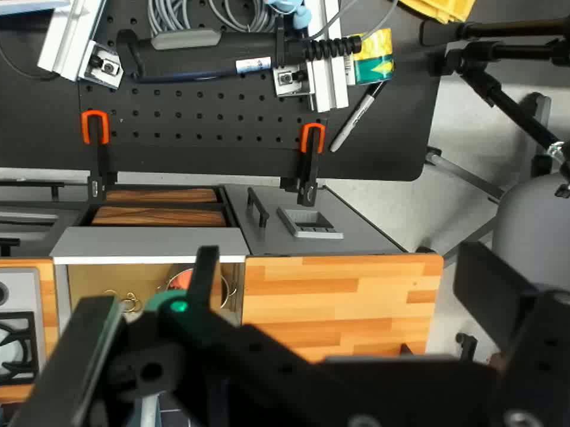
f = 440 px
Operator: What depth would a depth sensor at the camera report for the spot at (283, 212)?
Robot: 100.9 centimetres
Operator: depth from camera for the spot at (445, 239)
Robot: 152.7 centimetres
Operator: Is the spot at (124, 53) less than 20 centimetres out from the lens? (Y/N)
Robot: N
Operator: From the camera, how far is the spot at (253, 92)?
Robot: 55.5 centimetres
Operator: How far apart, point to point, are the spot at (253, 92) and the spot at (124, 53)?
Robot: 16.3 centimetres
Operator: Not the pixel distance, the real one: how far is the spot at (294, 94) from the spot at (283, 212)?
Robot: 48.0 centimetres
